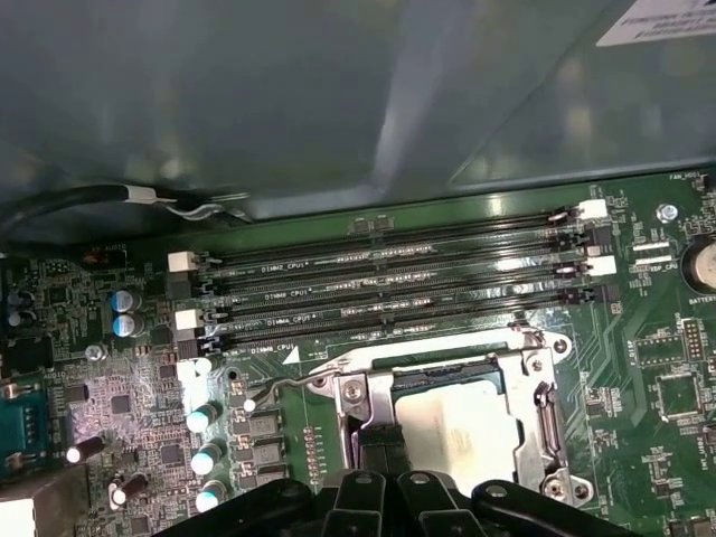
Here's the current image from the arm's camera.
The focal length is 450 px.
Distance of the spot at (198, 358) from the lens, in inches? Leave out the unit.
5.9
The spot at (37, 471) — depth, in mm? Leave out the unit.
155
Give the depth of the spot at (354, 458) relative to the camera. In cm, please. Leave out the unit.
16.4
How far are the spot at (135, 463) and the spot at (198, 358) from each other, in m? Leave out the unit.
0.053
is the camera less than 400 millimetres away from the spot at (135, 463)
yes
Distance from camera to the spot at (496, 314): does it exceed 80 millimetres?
yes
